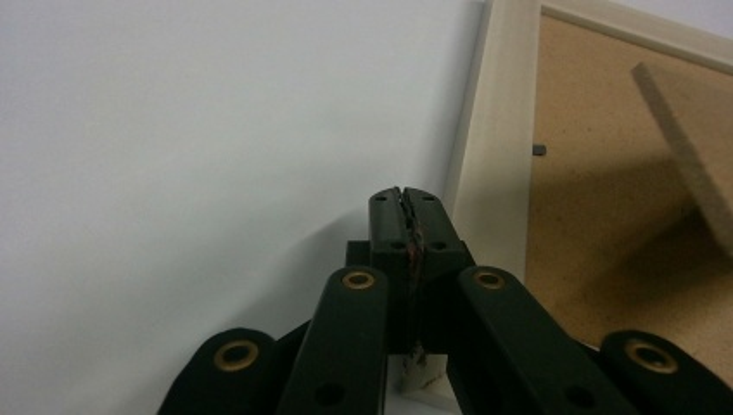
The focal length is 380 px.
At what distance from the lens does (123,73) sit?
0.145 m

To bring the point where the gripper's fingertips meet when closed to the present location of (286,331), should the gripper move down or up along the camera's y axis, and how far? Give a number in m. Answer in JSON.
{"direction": "down", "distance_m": 0.027}

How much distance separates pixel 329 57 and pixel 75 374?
0.469 feet

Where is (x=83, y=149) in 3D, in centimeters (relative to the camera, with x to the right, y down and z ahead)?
(-9.5, -2.0, 12.5)

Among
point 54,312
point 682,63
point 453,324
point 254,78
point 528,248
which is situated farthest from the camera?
point 682,63

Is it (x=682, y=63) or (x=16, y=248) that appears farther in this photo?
(x=682, y=63)

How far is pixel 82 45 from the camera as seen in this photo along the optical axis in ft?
0.487

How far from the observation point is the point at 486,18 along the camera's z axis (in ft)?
0.637

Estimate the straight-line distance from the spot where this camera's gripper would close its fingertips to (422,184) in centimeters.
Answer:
3.0

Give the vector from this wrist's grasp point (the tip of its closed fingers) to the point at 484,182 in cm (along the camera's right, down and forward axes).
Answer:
(3.1, -1.6, 1.7)

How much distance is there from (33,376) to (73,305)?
0.058ft

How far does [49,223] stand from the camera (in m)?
0.111

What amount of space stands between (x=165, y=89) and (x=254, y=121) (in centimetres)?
3.8

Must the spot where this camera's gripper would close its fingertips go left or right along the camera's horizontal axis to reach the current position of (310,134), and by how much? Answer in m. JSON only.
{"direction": "left", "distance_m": 0.031}

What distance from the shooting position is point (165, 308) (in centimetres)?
10.4

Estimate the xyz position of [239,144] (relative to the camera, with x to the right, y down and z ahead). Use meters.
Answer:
(-0.046, -0.023, 0.136)

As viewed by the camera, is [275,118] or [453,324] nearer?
[453,324]

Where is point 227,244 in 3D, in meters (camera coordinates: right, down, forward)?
(-0.043, 0.011, 0.117)

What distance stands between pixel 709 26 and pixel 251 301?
313 millimetres

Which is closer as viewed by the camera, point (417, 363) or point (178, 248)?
point (417, 363)

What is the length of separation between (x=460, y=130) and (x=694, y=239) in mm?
104

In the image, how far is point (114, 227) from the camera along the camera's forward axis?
0.114 meters

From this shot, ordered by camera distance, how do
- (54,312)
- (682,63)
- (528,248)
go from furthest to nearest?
(682,63) > (528,248) > (54,312)

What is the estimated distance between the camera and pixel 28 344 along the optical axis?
9.5cm

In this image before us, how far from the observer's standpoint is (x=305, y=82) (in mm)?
157

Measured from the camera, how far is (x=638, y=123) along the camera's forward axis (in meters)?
0.180

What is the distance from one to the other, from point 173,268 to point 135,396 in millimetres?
34
